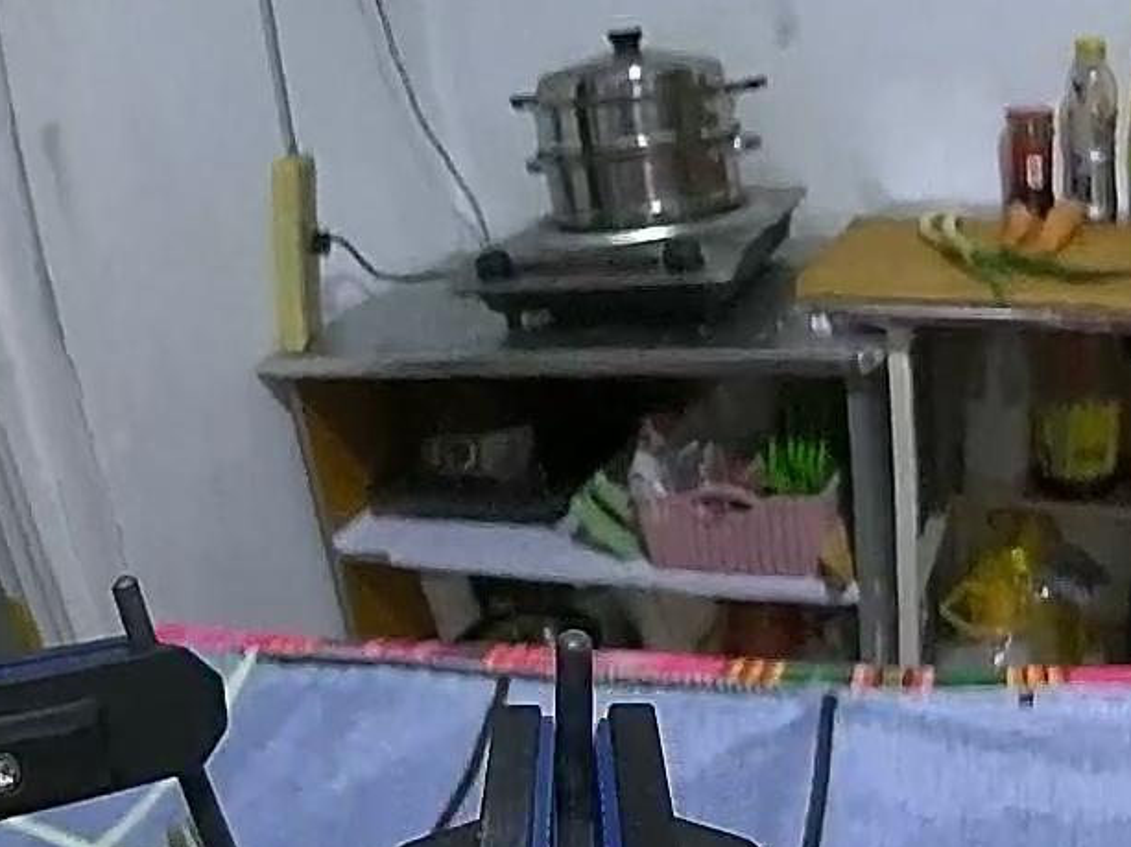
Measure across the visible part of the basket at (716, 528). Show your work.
Physical span: about 22.5 cm
Edges: (641, 534), (844, 531)
Span in the image = sqrt((844 - 641)^2 + (534 - 531)^2) = 203 px
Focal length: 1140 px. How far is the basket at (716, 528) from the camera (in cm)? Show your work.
Distance from the camera = focal length * physical span / span in the image = 1140 * 22.5 / 203 = 126.4 cm
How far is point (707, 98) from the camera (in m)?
1.241
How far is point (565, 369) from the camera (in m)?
1.183
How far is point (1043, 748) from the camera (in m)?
0.442
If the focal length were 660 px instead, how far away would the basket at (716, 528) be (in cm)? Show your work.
Distance from the camera = focal length * physical span / span in the image = 660 * 22.5 / 203 = 73.2 cm
